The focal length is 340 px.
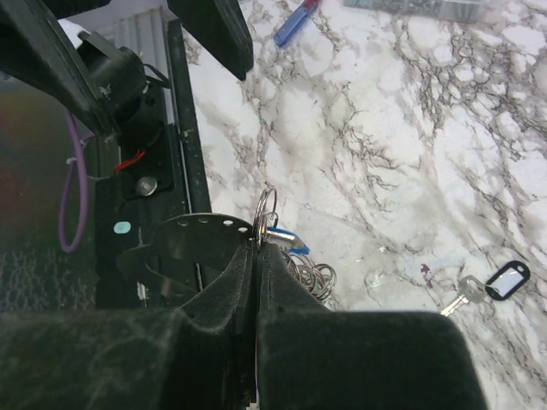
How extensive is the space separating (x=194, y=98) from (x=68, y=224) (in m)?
0.248

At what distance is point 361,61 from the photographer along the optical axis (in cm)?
47.1

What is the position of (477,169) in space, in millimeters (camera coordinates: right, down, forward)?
(226, -43, 373)

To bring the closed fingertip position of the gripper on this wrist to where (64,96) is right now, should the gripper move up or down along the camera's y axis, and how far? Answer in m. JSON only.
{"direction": "up", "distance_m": 0.053}

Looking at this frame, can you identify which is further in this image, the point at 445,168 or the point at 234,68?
the point at 445,168

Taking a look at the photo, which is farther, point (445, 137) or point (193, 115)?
point (193, 115)

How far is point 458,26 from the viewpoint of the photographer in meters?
0.464

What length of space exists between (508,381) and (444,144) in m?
0.249

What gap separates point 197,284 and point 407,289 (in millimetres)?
226

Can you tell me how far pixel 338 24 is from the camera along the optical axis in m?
0.510

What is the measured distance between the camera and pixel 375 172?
0.396 m

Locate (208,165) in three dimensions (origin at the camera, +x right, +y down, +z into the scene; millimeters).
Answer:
(-90, -56, 445)

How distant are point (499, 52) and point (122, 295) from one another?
0.564 m

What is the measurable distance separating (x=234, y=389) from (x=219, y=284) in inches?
1.32

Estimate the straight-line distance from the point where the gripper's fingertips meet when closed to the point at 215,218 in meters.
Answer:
0.038

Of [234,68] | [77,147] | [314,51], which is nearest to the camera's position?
[234,68]

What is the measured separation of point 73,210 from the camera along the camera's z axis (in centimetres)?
45.1

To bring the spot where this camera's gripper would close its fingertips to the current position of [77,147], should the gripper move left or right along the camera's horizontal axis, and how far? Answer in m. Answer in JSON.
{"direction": "left", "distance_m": 0.204}

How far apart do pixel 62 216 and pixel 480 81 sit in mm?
573

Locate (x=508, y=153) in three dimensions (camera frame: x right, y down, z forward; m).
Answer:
(0.262, -0.061, 0.374)

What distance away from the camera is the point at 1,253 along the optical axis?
44.6 centimetres

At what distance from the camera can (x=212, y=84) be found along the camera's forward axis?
0.506 metres

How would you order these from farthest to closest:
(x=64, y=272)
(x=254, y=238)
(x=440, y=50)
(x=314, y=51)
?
(x=314, y=51), (x=440, y=50), (x=64, y=272), (x=254, y=238)

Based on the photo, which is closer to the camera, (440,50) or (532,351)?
(532,351)

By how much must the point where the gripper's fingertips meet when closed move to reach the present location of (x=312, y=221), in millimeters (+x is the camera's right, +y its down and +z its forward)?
(47, -3, 235)

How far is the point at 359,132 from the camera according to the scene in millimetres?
422

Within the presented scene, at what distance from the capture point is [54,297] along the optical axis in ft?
1.322
